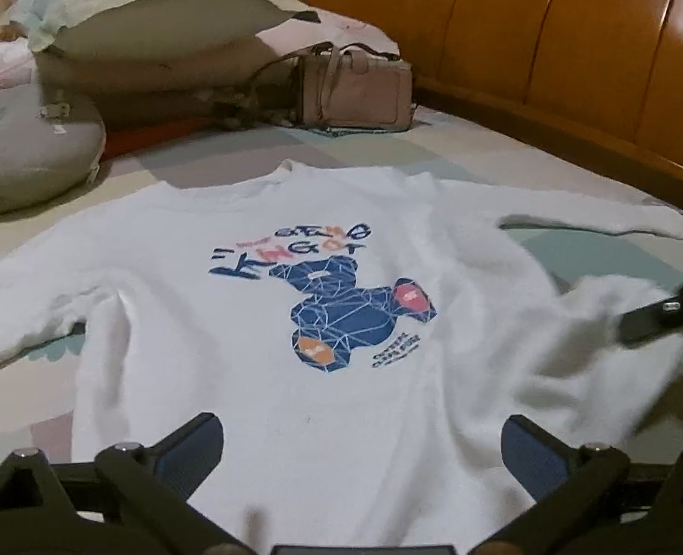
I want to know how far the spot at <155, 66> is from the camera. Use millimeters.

Approximately 655 millimeters.

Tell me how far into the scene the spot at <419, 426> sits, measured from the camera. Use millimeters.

Approximately 224 millimeters.

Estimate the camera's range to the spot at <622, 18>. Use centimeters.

Approximately 67.1 centimeters.

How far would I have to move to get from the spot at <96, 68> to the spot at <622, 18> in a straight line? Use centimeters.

Approximately 92.6 centimeters.

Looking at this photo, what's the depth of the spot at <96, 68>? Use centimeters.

Approximately 59.1 centimeters.

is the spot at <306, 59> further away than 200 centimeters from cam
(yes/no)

No.

